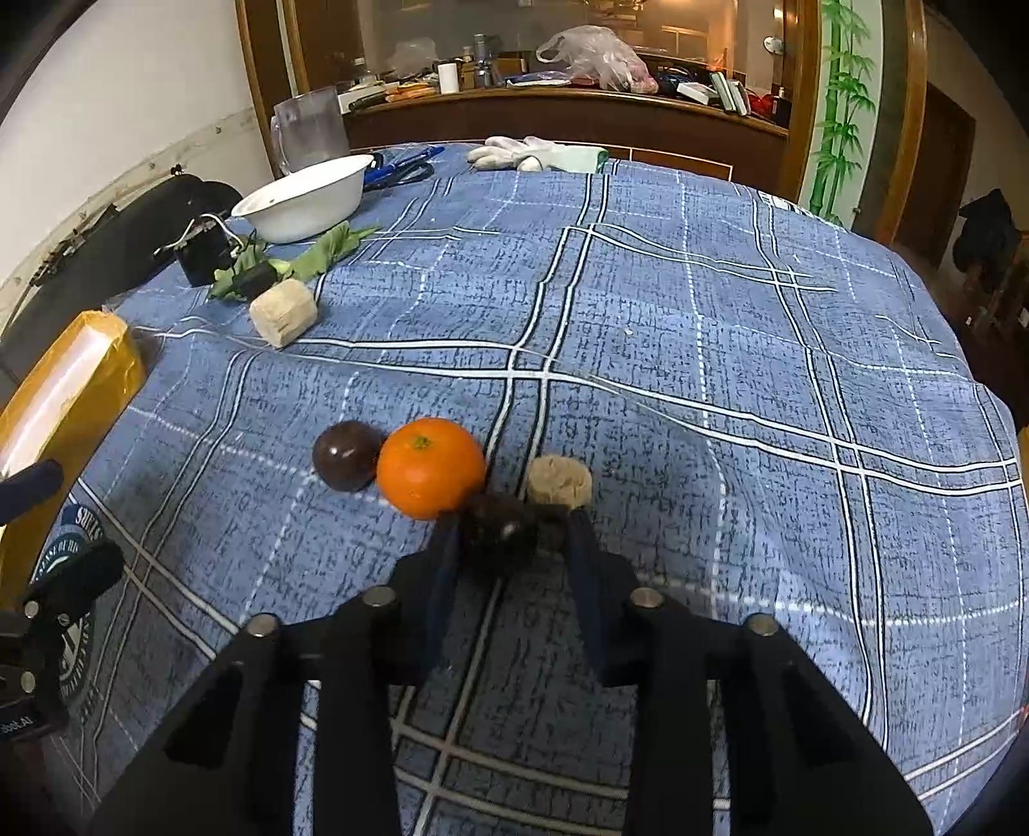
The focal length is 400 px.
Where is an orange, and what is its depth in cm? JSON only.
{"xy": [430, 468], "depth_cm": 11.8}
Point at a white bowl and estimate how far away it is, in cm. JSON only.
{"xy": [309, 201], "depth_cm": 27.0}
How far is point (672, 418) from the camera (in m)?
0.153
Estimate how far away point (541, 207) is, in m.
0.294
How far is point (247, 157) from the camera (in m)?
0.993
